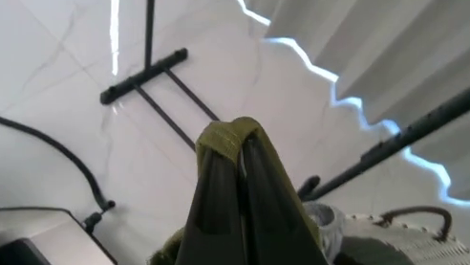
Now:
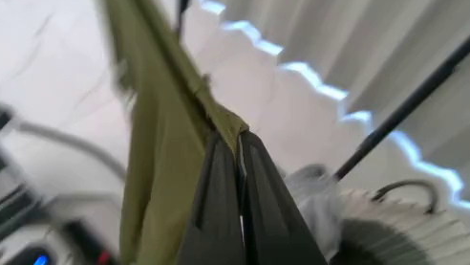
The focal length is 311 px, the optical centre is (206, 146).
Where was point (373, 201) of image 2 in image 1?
[377, 224]
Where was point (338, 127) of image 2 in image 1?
[329, 114]
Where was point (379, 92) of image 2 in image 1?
[377, 78]
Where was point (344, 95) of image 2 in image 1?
[336, 78]
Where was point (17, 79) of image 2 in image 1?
out of view
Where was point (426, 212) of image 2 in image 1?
[435, 239]
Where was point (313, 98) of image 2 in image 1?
[303, 79]
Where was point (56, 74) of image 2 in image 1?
[2, 41]
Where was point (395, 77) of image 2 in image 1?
[396, 62]
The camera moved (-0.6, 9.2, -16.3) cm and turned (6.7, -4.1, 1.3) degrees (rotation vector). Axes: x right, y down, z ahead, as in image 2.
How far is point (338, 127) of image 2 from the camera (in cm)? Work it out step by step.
Match in image 1: (329, 114)
Lens distortion: small
Without the rotation = (329, 114) rotated by (-6.7, 4.1, -1.3) degrees = (354, 147)
Shift in y = 147 - 127 = 20 px
Pixels from centre = 147 - 146 = 1 px
Depth = (focal length * move down - pixels from centre * move ahead) / shift = (311 * 9.2 - 1 * (-16.3)) / 20 = (2861.2 - (-16.3)) / 20 = 2877.5 / 20 = 143.9 cm
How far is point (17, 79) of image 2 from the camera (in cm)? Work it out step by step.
Match in image 1: out of view, so can't triangulate
Depth by eye: about 133.1 cm
